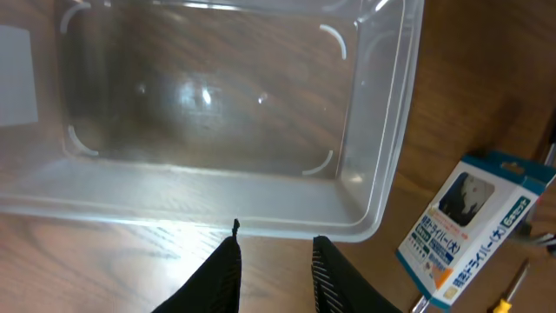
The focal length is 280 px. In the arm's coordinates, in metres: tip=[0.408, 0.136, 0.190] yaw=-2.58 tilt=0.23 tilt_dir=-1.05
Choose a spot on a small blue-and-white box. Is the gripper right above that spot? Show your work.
Small blue-and-white box: at (473, 225)
Where the gripper would land: (274, 150)
Offset right in the picture ~ 0.168 m
Offset up in the picture ~ -0.050 m
Picture right, in the arm's axes = (cos(yaw), sin(yaw)) = (cos(-2.58), sin(-2.58)) = (-0.846, -0.533)
Picture up, in the arm's axes = (-sin(yaw), cos(yaw)) = (0.533, -0.846)
Move = offset right * picture right + offset up * picture up = 0.168 * (-0.846, -0.533) + (-0.050) * (0.533, -0.846) = (-0.169, -0.047) m
Goal = tip + move = (0.408, 0.136) + (-0.169, -0.047) = (0.239, 0.089) m
Distance to move = sqrt((-0.169)**2 + (-0.047)**2) = 0.175 m
Lined up (within 0.02 m)? 0.175 >= 0.02, so no
